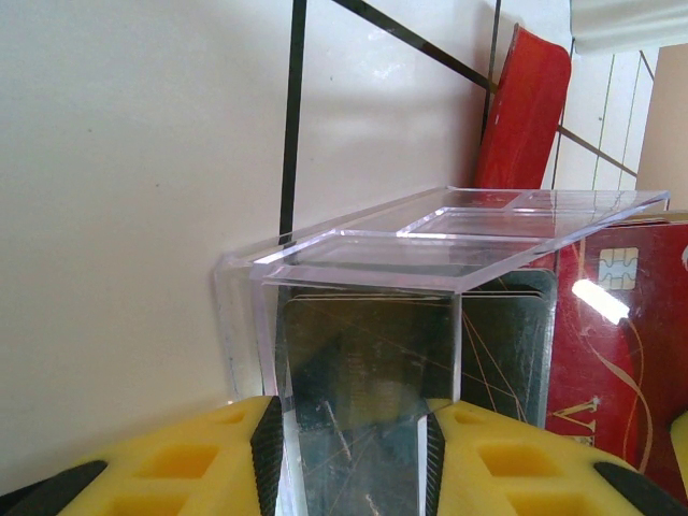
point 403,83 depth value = 12.6 centimetres.
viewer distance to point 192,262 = 8.4 centimetres.
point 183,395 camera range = 8.7 centimetres.
